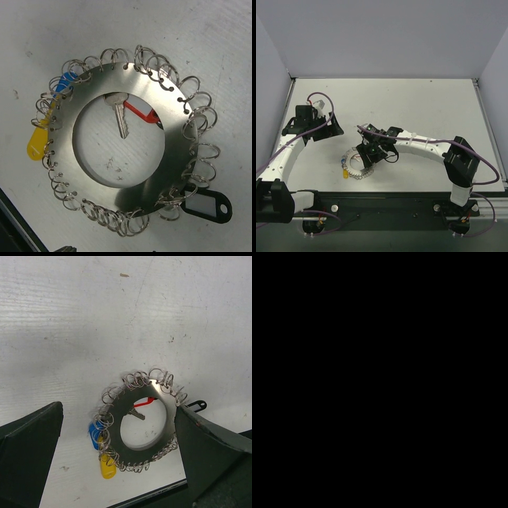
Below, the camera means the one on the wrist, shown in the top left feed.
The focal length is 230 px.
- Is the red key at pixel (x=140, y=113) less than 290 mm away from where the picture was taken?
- yes
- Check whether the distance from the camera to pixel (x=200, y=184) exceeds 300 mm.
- no
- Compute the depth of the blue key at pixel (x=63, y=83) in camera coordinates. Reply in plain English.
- Approximately 210 mm.
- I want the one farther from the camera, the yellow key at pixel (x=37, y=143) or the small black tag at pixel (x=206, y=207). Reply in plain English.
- The farther one is the yellow key.
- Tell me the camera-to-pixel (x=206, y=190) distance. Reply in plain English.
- 188 mm.
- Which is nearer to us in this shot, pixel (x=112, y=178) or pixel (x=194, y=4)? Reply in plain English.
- Pixel (x=194, y=4) is the nearer one.
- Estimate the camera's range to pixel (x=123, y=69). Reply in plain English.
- Its depth is about 193 mm.
